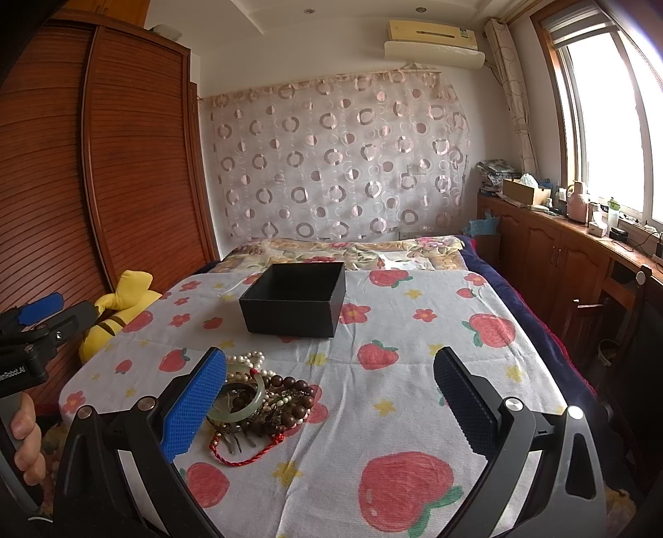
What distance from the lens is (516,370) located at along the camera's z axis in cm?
22.3

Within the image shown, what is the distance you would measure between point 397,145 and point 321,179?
70.6 cm

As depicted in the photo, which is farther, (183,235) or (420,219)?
(420,219)

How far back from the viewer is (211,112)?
1802mm

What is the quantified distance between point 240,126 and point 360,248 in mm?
1583

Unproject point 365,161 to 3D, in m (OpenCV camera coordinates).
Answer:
(0.287, -0.970, 1.929)

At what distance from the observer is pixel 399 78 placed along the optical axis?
156.4 cm

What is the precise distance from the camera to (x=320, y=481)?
0.155m

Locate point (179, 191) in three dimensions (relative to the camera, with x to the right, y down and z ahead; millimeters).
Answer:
(-783, -457, 1104)

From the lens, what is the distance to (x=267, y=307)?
0.320 meters

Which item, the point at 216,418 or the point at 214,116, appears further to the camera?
the point at 214,116

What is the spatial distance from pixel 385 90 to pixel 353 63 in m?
0.372

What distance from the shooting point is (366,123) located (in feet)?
5.858

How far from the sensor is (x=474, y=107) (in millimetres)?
1574

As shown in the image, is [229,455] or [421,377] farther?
[421,377]

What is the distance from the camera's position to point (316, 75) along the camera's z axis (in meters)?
1.634

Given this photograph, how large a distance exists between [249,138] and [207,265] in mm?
1277
